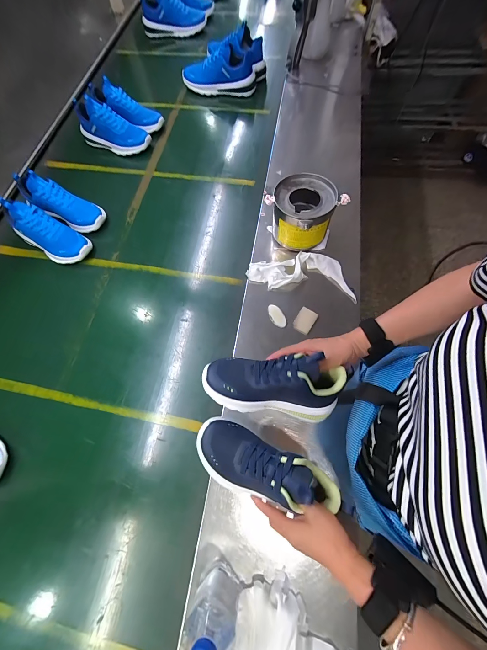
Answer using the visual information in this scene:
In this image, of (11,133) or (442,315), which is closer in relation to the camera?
(442,315)

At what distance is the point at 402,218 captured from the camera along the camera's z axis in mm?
1558

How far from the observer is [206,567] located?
43.0 cm

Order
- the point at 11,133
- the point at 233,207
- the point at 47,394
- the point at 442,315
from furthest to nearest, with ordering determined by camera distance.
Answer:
the point at 11,133 > the point at 233,207 > the point at 47,394 > the point at 442,315

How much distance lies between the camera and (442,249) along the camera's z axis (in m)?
1.388

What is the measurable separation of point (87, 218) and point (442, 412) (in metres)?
0.856

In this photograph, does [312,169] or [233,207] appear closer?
[233,207]

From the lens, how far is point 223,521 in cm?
45.9

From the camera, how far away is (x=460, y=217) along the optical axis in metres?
1.508

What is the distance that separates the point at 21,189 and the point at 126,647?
39.04 inches

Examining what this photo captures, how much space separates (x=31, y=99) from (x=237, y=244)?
2.898ft

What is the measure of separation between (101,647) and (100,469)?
25.4cm

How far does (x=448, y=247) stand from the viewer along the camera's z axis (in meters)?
1.390

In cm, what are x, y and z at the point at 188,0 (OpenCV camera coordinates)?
(-23.1, -136.1, 110.2)

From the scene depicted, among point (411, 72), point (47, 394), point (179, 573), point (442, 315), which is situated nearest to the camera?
point (442, 315)

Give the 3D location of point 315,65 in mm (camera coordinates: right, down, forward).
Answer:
(257, -926, 939)

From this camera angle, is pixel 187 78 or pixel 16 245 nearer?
pixel 16 245

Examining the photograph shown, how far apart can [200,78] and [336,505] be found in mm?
1286

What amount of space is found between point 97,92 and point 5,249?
0.575m

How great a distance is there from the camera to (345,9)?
3.360ft

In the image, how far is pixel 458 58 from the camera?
1.199 m

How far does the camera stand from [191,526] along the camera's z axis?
498 millimetres

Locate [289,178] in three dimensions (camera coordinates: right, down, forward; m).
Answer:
(0.108, -0.341, 0.611)
